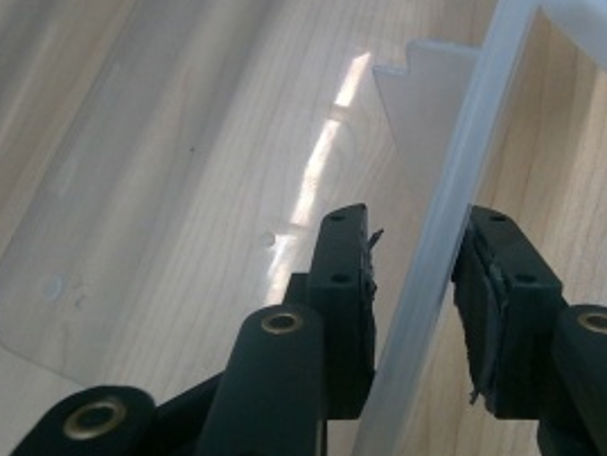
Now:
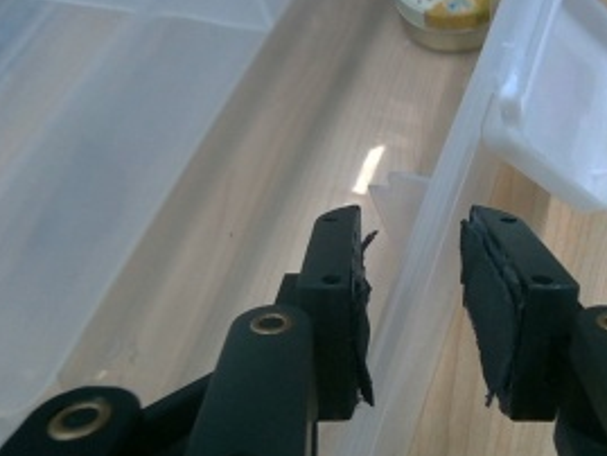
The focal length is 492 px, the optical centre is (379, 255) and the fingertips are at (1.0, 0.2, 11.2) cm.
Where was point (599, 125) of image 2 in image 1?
out of view
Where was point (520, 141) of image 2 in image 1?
[598, 4]
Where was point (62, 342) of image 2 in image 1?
out of view
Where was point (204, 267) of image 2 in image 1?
[158, 189]
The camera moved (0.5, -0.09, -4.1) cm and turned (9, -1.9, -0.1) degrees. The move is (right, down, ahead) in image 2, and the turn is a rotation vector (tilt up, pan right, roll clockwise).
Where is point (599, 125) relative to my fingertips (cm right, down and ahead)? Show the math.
Same point in image 1: out of view, so can't triangulate
Estimated depth ≈ 16.4 cm
Right of the camera = (x - centre x) * depth / focal length = (599 - 379) * 16.4 / 492 = 7.3 cm
Down from the camera = (y - centre y) * depth / focal length = (125 - 255) * 16.4 / 492 = -4.3 cm
From the fingertips = (right, down, depth) - fingertips = (7.3, -4.3, 16.4) - (1.0, 0.2, 11.2) = (6.3, -4.5, 5.2) cm
Is that point where the fingertips would close? no
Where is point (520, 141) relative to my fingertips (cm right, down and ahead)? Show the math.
Same point in image 1: (598, 4)
Lens distortion: small
Corrected for the turn = (598, 4) rotated by (-9, 1.9, 0.1) degrees = (603, 92)
Parallax in x = 603 - 520 = 83 px
Pixels from centre = 603 - 379 = 224 px
Depth = (focal length * move right - pixels from centre * move ahead) / parallax = (492 * 0.5 - 224 * (-4.1)) / 83 = (246 - (-918.4)) / 83 = 1164.4 / 83 = 14.0 cm
Right of the camera = (x - centre x) * depth / focal length = (520 - 379) * 14.0 / 492 = 4.0 cm
Down from the camera = (y - centre y) * depth / focal length = (141 - 255) * 14.0 / 492 = -3.2 cm
From the fingertips = (right, down, depth) - fingertips = (4.0, -3.2, 14.0) - (1.0, 0.2, 11.2) = (3.0, -3.4, 2.8) cm
Is that point where the fingertips would close? no
